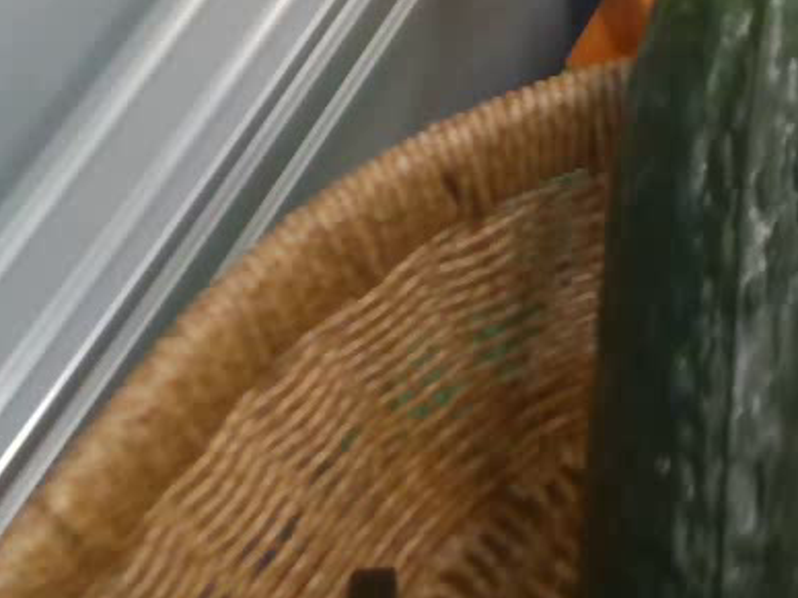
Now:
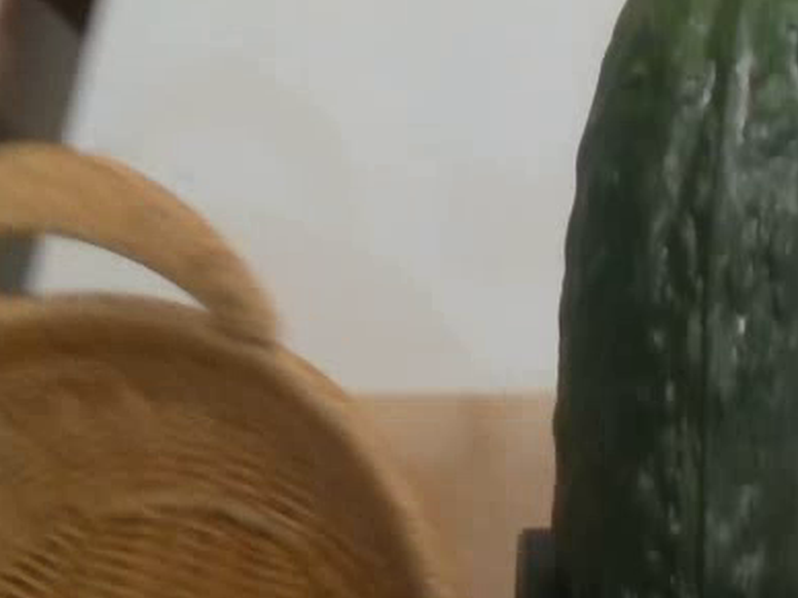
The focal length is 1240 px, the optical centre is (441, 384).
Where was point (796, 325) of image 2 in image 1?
moved
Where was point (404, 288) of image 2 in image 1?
out of view
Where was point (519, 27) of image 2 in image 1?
out of view
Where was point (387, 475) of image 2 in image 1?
out of view
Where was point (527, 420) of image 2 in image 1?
out of view
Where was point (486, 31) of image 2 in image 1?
out of view
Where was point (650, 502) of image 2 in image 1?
moved
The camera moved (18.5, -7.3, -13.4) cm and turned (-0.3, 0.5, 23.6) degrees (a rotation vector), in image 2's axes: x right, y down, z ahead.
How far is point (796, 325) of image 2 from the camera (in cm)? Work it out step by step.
In image 1: it moved, so can't triangulate
Depth ≈ 14.1 cm
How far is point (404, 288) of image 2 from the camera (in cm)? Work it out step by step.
In image 1: out of view, so can't triangulate
Depth ≈ 43.3 cm
